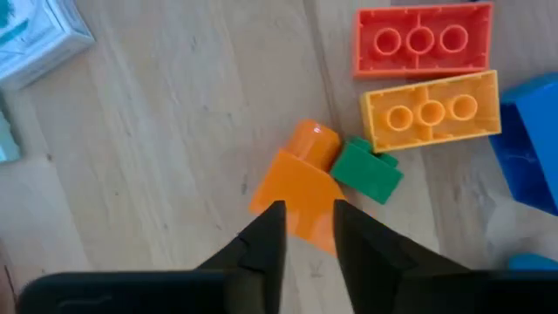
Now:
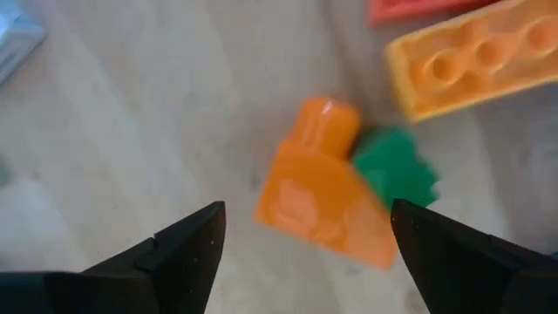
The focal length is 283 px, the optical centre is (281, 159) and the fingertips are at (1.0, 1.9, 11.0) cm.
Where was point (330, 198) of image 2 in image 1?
[310, 198]
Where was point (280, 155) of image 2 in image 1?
[275, 161]
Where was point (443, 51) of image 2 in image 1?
[398, 105]
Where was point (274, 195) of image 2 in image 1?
[268, 193]
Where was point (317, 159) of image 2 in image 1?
[304, 166]
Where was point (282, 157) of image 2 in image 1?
[277, 163]
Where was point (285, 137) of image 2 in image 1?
[279, 151]
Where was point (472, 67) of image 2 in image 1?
[417, 120]
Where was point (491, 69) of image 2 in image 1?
[430, 124]
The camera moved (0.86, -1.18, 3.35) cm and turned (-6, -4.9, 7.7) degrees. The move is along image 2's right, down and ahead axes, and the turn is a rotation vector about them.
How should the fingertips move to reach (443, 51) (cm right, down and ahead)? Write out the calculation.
Same point in image 1: (398, 105)
Lens distortion: small
Without the rotation = (398, 105) rotated by (6, 4.9, -7.7) degrees = (420, 53)
Parallax in x = 420 - 443 = -23 px
Pixels from centre = 420 - 281 = 139 px
Depth = (focal length × move right - pixels from centre × move ahead) / parallax = (283 × 0.86 - 139 × 3.35) / (-23) = (243.38 - 465.65) / (-23) = -222.27 / (-23) = 9.7 cm
Right of the camera = (x - centre x) × depth / focal length = (443 - 281) × 9.7 / 283 = 5.6 cm
Down from the camera = (y - centre y) × depth / focal length = (51 - 159) × 9.7 / 283 = -3.7 cm
Offset = (right, down, depth) - fingertips = (5.6, -3.7, 9.7) - (1.0, 1.9, 11.0) = (4.6, -5.6, -1.3) cm
Between the fingers? no
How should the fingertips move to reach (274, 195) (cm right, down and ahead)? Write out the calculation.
Same point in image 1: (268, 193)
Lens distortion: small
Without the rotation = (268, 193) rotated by (6, 4.9, -7.7) degrees = (295, 163)
Parallax in y = 163 - 195 = -32 px
Pixels from centre = 163 - 159 = 4 px
Depth = (focal length × move down - pixels from centre × move ahead) / parallax = (283 × (-1.18) - 4 × 3.35) / (-32) = (-333.94 - 13.4) / (-32) = -347.34 / (-32) = 10.9 cm
Right of the camera = (x - centre x) × depth / focal length = (274 - 281) × 10.9 / 283 = -0.3 cm
Down from the camera = (y - centre y) × depth / focal length = (195 - 159) × 10.9 / 283 = 1.4 cm
Offset = (right, down, depth) - fingertips = (-0.3, 1.4, 10.9) - (1.0, 1.9, 11.0) = (-1.3, -0.5, -0.1) cm
Between the fingers? yes
